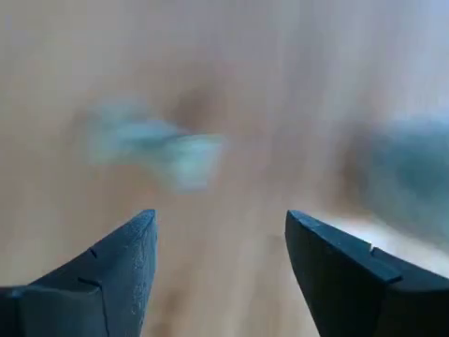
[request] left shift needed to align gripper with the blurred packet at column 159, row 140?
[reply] yes
